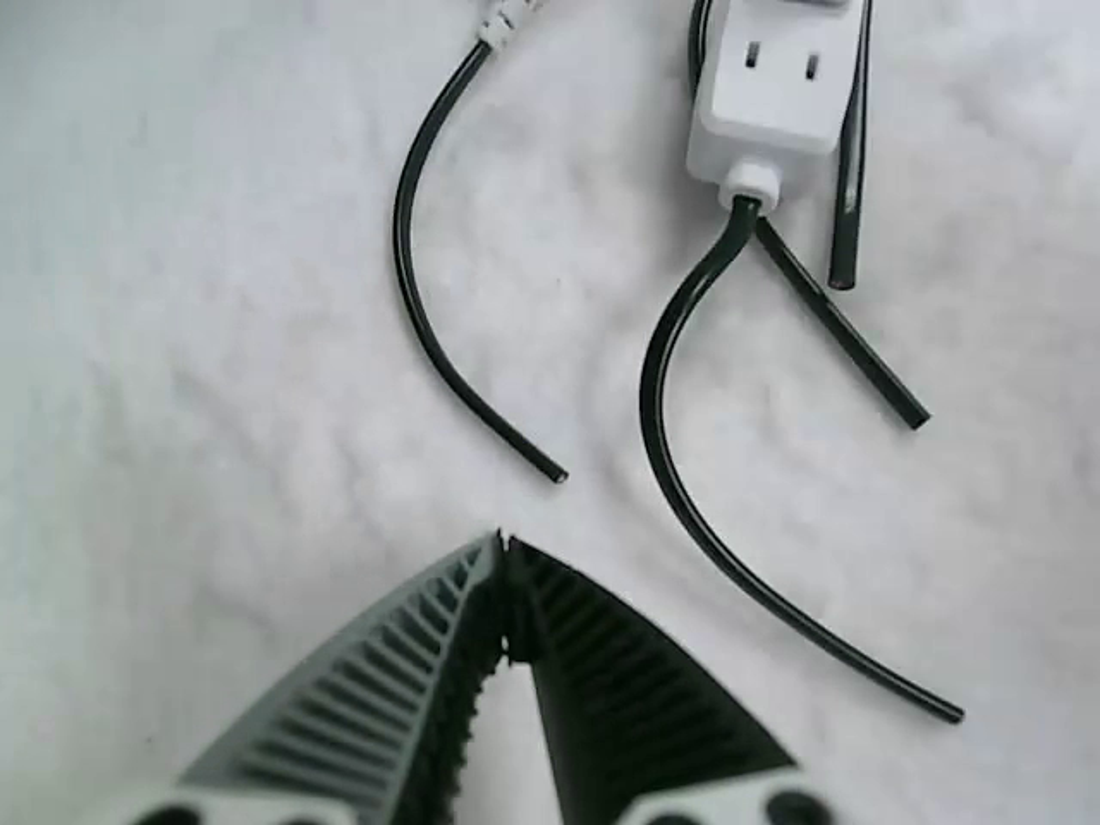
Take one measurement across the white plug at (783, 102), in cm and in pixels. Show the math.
Actual size ≈ 2.8 cm
Edges: (699, 89), (843, 112)
Size in pixels = √((843 - 699)² + (112 - 89)²) = 146 px
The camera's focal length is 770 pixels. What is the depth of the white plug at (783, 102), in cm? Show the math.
Distance from the camera = focal length × actual size / size in pixels = 770 × 2.8 / 146 = 14.8 cm
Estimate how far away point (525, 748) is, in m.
0.16
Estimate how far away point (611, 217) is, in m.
0.18
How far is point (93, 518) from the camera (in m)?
0.19
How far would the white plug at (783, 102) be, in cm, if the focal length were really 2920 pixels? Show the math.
Distance from the camera = focal length × actual size / size in pixels = 2920 × 2.8 / 146 = 56.0 cm
